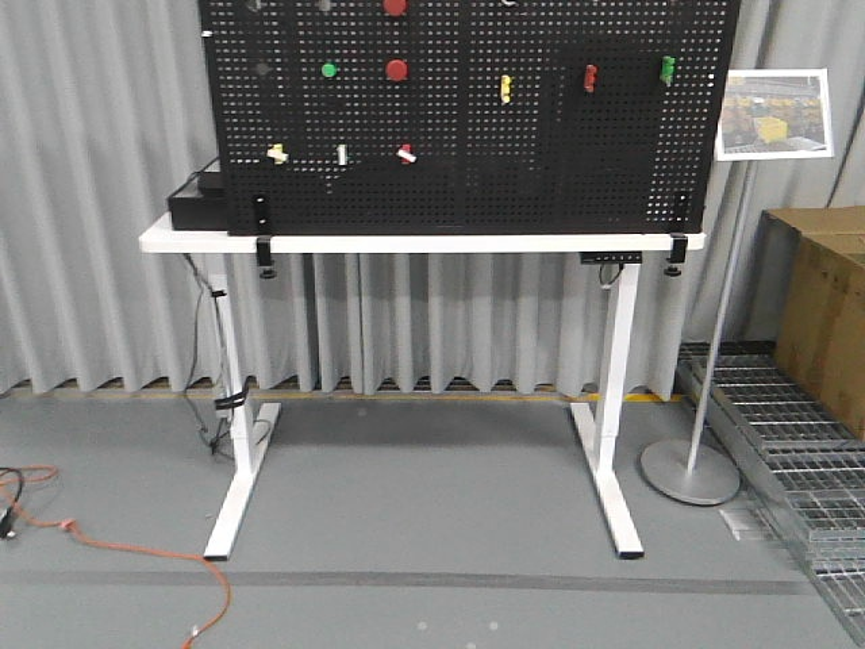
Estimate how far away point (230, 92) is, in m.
1.292
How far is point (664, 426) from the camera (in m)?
2.292
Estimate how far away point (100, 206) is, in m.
2.126
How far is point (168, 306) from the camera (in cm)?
226.0
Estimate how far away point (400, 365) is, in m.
2.323
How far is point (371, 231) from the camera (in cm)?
140.7
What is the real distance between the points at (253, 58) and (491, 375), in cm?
137.0
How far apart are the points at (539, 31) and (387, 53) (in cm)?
28.6
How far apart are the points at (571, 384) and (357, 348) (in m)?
0.746
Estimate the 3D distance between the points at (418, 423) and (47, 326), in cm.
135.7
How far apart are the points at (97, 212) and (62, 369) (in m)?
0.617
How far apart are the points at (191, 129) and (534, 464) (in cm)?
146.7
